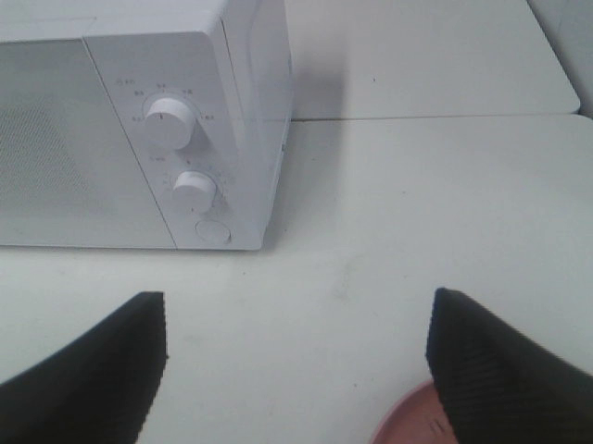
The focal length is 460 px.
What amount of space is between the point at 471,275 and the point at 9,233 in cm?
48.3

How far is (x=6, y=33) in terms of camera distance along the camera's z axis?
1.127 ft

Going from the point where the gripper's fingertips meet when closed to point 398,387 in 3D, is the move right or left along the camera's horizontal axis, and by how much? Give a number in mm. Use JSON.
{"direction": "right", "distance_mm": 84}

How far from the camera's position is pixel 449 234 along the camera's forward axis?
0.49 metres

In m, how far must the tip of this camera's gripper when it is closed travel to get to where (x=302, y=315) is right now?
0.33

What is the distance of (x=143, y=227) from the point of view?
47.3cm

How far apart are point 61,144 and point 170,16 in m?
0.16

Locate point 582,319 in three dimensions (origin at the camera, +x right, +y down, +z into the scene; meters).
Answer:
(0.250, 0.101, 0.409)

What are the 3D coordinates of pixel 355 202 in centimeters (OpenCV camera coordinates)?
(6.8, -0.3, 53.7)

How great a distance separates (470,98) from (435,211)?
0.22m

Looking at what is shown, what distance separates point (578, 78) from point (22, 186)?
69.9 centimetres

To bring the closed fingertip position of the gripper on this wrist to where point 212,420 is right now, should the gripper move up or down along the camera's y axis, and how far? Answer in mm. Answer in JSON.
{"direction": "down", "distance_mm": 145}

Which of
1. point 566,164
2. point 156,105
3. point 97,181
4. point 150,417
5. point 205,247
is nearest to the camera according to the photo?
point 156,105

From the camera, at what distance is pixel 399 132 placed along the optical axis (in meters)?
0.62

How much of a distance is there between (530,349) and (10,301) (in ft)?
1.75

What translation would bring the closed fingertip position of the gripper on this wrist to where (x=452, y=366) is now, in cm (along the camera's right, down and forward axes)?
(3.5, 0.6, -1.4)

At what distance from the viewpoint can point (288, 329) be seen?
0.43 m

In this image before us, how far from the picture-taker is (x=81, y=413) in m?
0.08

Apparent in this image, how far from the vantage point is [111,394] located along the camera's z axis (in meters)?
0.09

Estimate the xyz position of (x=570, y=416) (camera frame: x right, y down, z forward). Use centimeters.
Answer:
(3.8, 3.0, 6.6)

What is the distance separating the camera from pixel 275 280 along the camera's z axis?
47.0 cm

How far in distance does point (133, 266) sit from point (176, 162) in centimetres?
16.3

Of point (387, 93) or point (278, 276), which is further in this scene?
point (387, 93)

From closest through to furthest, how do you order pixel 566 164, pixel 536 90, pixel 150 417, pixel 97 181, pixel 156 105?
1. pixel 156 105
2. pixel 150 417
3. pixel 97 181
4. pixel 566 164
5. pixel 536 90

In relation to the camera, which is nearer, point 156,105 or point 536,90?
point 156,105

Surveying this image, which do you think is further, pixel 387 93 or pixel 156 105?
pixel 387 93

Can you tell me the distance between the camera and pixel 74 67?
34.7cm
